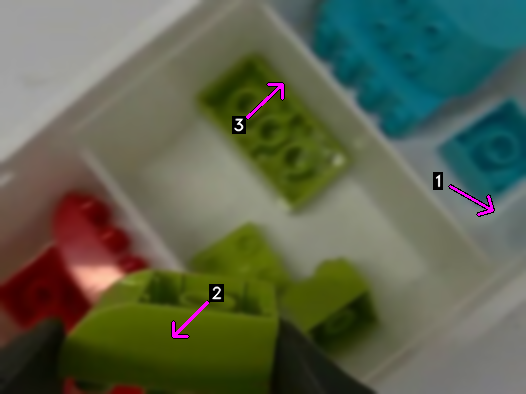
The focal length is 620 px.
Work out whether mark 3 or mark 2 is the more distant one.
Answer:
Mark 3.
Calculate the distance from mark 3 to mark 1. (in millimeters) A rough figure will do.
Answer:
111 millimeters.
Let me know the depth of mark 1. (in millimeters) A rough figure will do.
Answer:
291 millimeters.
